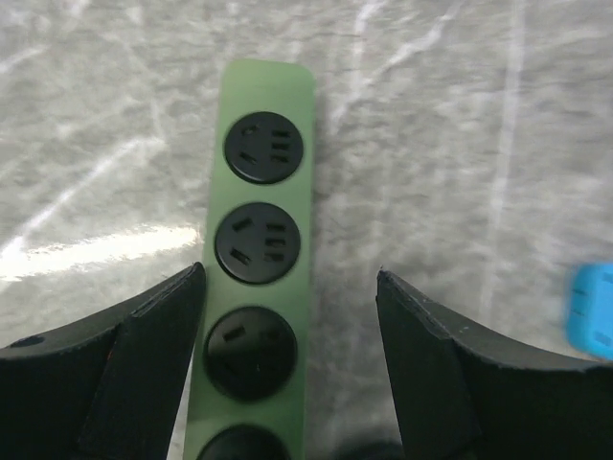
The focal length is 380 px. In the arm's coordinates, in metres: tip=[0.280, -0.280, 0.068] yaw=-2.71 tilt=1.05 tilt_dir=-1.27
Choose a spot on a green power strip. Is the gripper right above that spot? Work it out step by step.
Green power strip: at (245, 416)
Going straight down, the gripper lands at: (286, 277)
Offset right in the image ~ -0.016 m
Offset up in the image ~ -0.053 m
Image right, in the arm's axes = (cos(yaw), sin(yaw)) = (cos(-2.71), sin(-2.71)) = (-0.908, -0.418)
Image up, in the arm's axes = (-sin(yaw), cos(yaw)) = (0.418, -0.908)
Move = offset right * image right + offset up * image up = -0.016 * (-0.908, -0.418) + (-0.053) * (0.418, -0.908) = (-0.008, 0.055) m
New position = tip + move = (0.280, -0.280) + (-0.008, 0.055) = (0.272, -0.225) m
Length of the move = sqrt((-0.008)**2 + 0.055**2) = 0.056 m
Lined up (within 0.02 m)? 0.056 >= 0.02, so no
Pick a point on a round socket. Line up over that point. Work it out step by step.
Round socket: at (250, 354)
Going straight down, the gripper lands at: (286, 277)
Offset right in the image ~ -0.014 m
Offset up in the image ~ -0.030 m
Image right, in the arm's axes = (cos(yaw), sin(yaw)) = (cos(-2.71), sin(-2.71)) = (-0.908, -0.418)
Image up, in the arm's axes = (-sin(yaw), cos(yaw)) = (0.418, -0.908)
Move = offset right * image right + offset up * image up = -0.014 * (-0.908, -0.418) + (-0.030) * (0.418, -0.908) = (0.000, 0.033) m
New position = tip + move = (0.280, -0.280) + (0.000, 0.033) = (0.280, -0.247) m
Length of the move = sqrt(0.000**2 + 0.033**2) = 0.033 m
Already lined up (within 0.02 m)? 0.033 >= 0.02, so no
